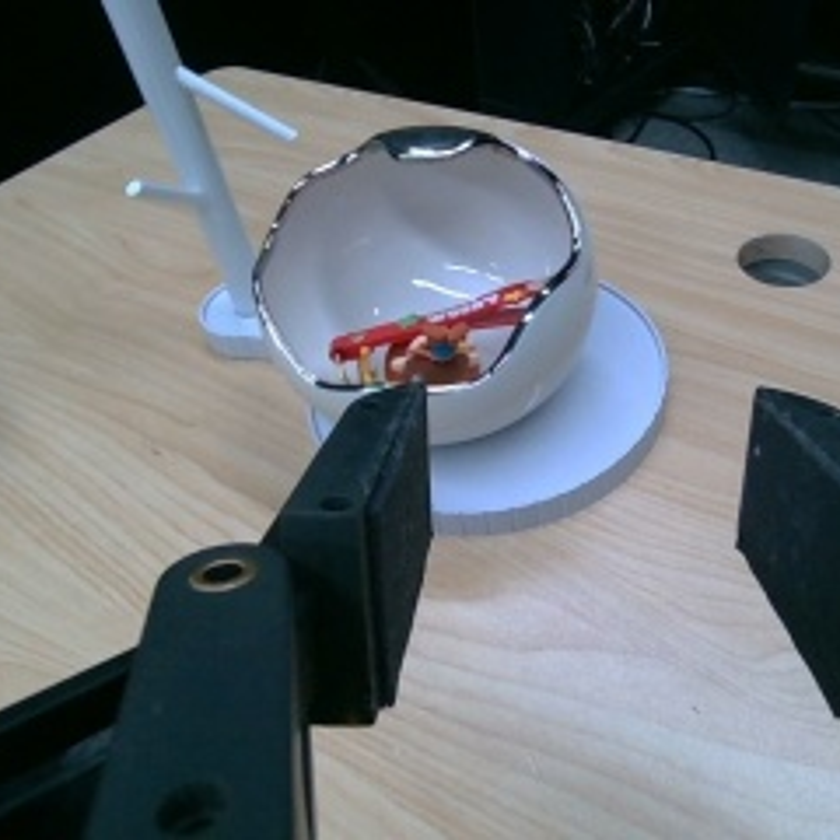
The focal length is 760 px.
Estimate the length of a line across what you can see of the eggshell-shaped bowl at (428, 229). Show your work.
Real size: about 13.7 cm
Opposite edges: (265, 243), (589, 318)
Size in pixels = sqrt((589 - 265)^2 + (318 - 243)^2) = 333 px
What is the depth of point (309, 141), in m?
0.57
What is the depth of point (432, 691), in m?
0.27
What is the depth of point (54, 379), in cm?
40.4
